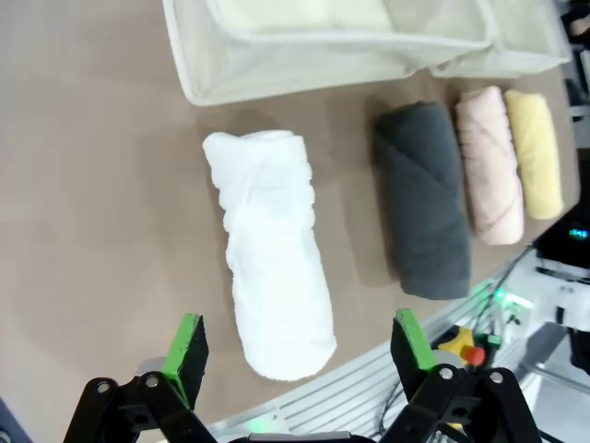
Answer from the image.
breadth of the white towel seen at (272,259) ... 7.5 centimetres
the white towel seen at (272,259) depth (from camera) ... 25.3 centimetres
